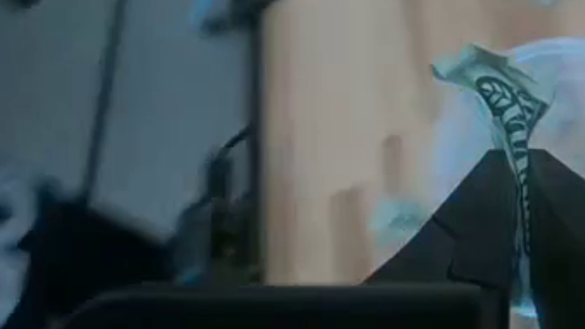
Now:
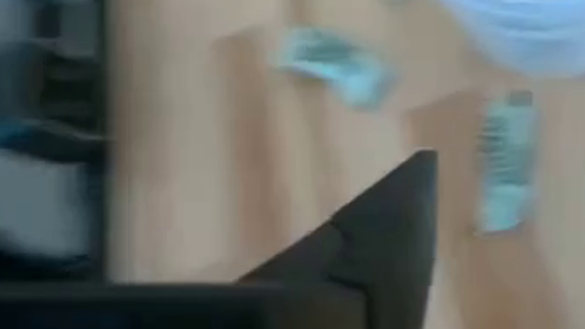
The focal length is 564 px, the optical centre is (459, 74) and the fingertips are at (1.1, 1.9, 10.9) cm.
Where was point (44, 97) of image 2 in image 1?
[214, 249]
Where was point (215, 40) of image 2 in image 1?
[333, 194]
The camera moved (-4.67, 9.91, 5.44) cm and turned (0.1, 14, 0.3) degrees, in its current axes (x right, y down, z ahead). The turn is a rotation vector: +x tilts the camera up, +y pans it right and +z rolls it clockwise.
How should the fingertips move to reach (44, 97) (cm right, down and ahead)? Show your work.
Match in image 1: (214, 249)
Lens distortion: small
Without the rotation = (214, 249) rotated by (-0.1, -14, -0.3) degrees = (27, 279)
Parallax in y = 279 - 97 = 182 px
Pixels from centre = 279 - 74 = 205 px
Depth = (focal length × move down - pixels from centre × move ahead) / parallax = (564 × 9.91 - 205 × 5.44) / 182 = (5589.24 - 1115.2) / 182 = 4474.04 / 182 = 24.6 cm
Right of the camera ≈ -18.4 cm
Down from the camera ≈ 1.0 cm
From the fingertips = (right, down, depth) - fingertips = (-18.4, 1.0, 24.6) - (1.1, 1.9, 10.9) = (-19.5, -0.9, 13.7) cm
If I closed now, would that point be between the fingertips? no
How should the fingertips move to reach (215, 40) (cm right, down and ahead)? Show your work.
Match in image 1: (333, 194)
Lens distortion: small
Without the rotation = (333, 194) rotated by (-0.1, -14, -0.3) degrees = (177, 207)
Parallax in y = 207 - 40 = 167 px
Pixels from centre = 207 - 74 = 133 px
Depth = (focal length × move down - pixels from centre × move ahead) / parallax = (564 × 9.91 - 133 × 5.44) / 167 = (5589.24 - 723.52) / 167 = 4865.72 / 167 = 29.1 cm
Right of the camera = (x - centre x) × depth / focal length = (215 - 459) × 29.1 / 564 = -12.6 cm
Down from the camera = (y - centre y) × depth / focal length = (40 - 74) × 29.1 / 564 = -1.8 cm
From the fingertips = (right, down, depth) - fingertips = (-12.6, -1.8, 29.1) - (1.1, 1.9, 10.9) = (-13.7, -3.7, 18.2) cm
If I closed now, would that point be between the fingertips? no
